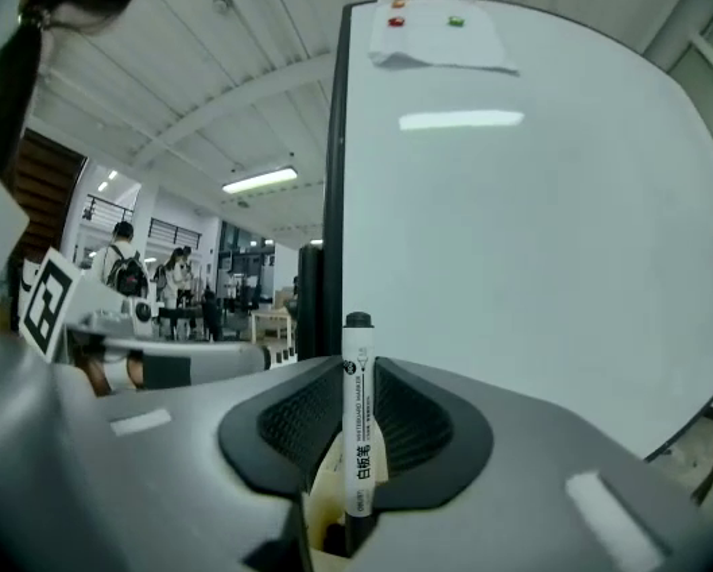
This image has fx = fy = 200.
Please compute the straight-line distance between the spot at [202, 140] and the spot at [256, 167]. Measure in cm. Tell me briefly.
Answer:
They're about 79.8cm apart.
How far off is the spot at [460, 208] from whoever took this picture? Measure in cm. Tell me briefly.
Answer:
The spot at [460, 208] sits about 15.6cm away.
camera to the spot at [458, 127] distance pls
Measure in cm. Tell me briefly.
Answer:
Somewhere near 15.4cm.
